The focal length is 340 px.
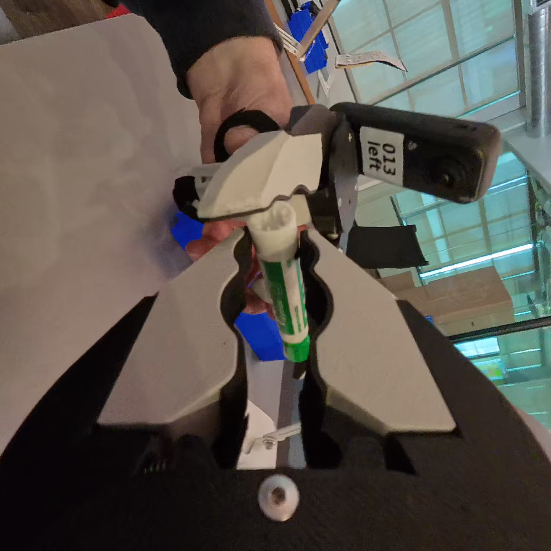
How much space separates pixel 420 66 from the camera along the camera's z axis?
4.499 meters

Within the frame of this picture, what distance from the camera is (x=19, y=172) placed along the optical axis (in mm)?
292

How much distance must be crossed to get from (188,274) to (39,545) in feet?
0.222

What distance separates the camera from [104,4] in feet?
5.253

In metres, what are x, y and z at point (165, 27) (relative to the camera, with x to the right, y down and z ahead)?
(-0.080, -0.182, 0.240)

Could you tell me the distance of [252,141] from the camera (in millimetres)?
137

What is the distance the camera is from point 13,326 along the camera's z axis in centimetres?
25.8

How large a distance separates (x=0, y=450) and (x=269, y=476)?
0.271 metres

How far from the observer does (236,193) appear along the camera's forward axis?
11.6 centimetres

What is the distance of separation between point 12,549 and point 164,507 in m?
0.022

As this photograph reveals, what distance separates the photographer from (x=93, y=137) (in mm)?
377

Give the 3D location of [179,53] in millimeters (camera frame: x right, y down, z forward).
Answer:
(-70, -164, 242)

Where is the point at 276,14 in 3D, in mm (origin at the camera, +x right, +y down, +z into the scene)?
(4, -1220, 1529)

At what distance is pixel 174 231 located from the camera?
1.472ft

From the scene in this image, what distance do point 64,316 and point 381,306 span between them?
294 millimetres

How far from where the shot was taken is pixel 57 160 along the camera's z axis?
12.93 inches
